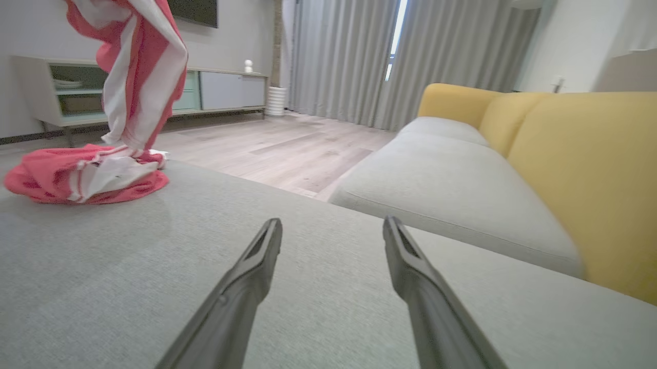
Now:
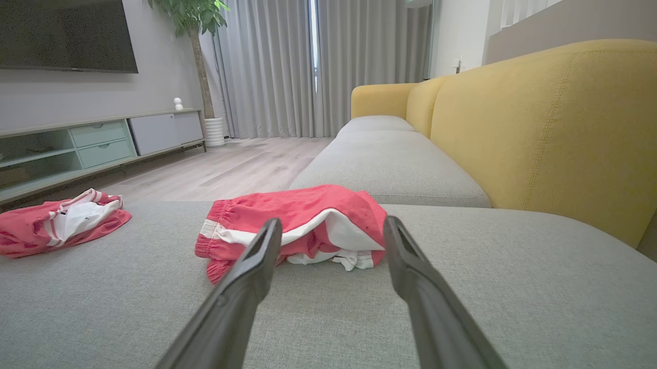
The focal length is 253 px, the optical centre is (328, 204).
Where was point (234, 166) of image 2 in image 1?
[286, 140]
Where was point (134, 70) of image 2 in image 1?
[214, 25]
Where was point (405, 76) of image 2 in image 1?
[488, 82]
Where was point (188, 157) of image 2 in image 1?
[246, 120]
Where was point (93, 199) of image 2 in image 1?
[133, 154]
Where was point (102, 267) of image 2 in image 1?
[115, 245]
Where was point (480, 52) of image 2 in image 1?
[593, 74]
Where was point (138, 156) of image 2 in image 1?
[201, 109]
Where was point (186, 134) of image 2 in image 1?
[249, 97]
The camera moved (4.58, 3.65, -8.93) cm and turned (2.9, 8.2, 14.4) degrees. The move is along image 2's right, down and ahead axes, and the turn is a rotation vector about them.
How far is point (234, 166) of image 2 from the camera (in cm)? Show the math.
Same point in image 1: (286, 140)
Lens distortion: small
With the camera's turn undone = (286, 140) rotated by (-2.9, -8.2, -14.4) degrees = (235, 168)
Parallax in y = 168 - 166 = 2 px, too small to triangulate
Estimated depth: about 234.1 cm
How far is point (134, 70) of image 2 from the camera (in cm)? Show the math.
Same point in image 1: (214, 25)
Lens distortion: small
With the camera's turn undone = (214, 25) rotated by (-2.9, -8.2, -14.4) degrees = (129, 68)
Parallax in x = 129 - 134 = -5 px, too small to triangulate
Estimated depth: about 233.9 cm
